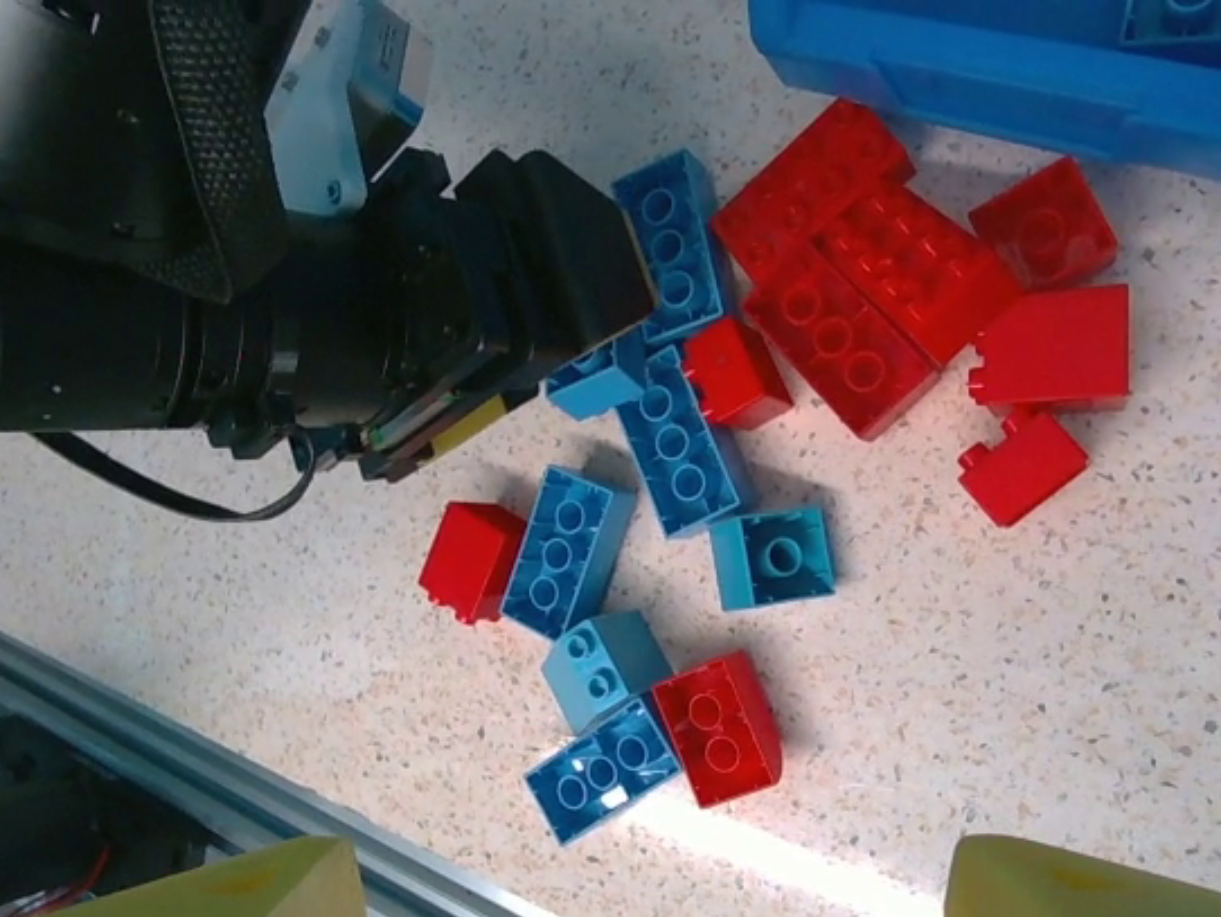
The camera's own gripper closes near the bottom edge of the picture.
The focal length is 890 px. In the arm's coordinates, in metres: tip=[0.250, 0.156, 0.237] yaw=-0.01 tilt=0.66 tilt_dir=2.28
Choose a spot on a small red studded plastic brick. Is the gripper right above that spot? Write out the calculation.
Small red studded plastic brick: at (1048, 226)
Spot straight below the gripper: (956, 662)
Offset right in the image ≈ 0.032 m
Offset up in the image ≈ 0.132 m
Image right, in the arm's axes = (cos(yaw), sin(yaw)) = (cos(-0.01), sin(-0.01)) = (1.000, -0.010)
Image up, in the arm's axes = (-sin(yaw), cos(yaw)) = (0.010, 1.000)
Move = offset right * image right + offset up * image up = 0.032 * (1.000, -0.010) + 0.132 * (0.010, 1.000) = (0.033, 0.132) m
Target = tip + move = (0.250, 0.156) + (0.033, 0.132) = (0.283, 0.288) m
Length of the move = sqrt(0.033^2 + 0.132^2) = 0.136 m
Lined up (within 0.02 m)? 0.136 >= 0.02, so no
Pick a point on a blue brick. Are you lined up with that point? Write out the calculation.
Blue brick: at (582, 787)
Spot straight below the gripper: (956, 662)
Offset right in the image ≈ -0.134 m
Offset up in the image ≈ -0.051 m
Image right, in the arm's axes = (cos(yaw), sin(yaw)) = (cos(-0.01), sin(-0.01)) = (1.000, -0.010)
Image up, in the arm's axes = (-sin(yaw), cos(yaw)) = (0.010, 1.000)
Move = offset right * image right + offset up * image up = -0.134 * (1.000, -0.010) + (-0.051) * (0.010, 1.000) = (-0.135, -0.050) m
Target = tip + move = (0.250, 0.156) + (-0.135, -0.050) = (0.115, 0.106) m
Length of the move = sqrt((-0.135)^2 + (-0.050)^2) = 0.144 m
Lined up (within 0.02 m)? 0.144 >= 0.02, so no
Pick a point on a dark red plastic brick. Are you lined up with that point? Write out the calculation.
Dark red plastic brick: at (848, 152)
Spot straight below the gripper: (956, 662)
Offset right in the image ≈ -0.028 m
Offset up in the image ≈ 0.169 m
Image right, in the arm's axes = (cos(yaw), sin(yaw)) = (cos(-0.01), sin(-0.01)) = (1.000, -0.010)
Image up, in the arm's axes = (-sin(yaw), cos(yaw)) = (0.010, 1.000)
Move = offset right * image right + offset up * image up = -0.028 * (1.000, -0.010) + 0.169 * (0.010, 1.000) = (-0.026, 0.169) m
Target = tip + move = (0.250, 0.156) + (-0.026, 0.169) = (0.224, 0.325) m
Length of the move = sqrt((-0.026)^2 + 0.169^2) = 0.171 m
Lined up (within 0.02 m)? 0.171 >= 0.02, so no
